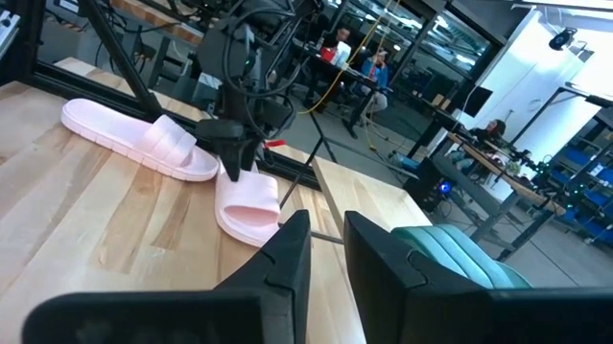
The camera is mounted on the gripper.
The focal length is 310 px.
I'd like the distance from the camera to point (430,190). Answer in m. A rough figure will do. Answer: 3.48 metres.
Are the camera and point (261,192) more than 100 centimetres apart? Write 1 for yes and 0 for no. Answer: 0
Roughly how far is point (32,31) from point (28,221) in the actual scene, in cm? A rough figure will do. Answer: 35 centimetres.
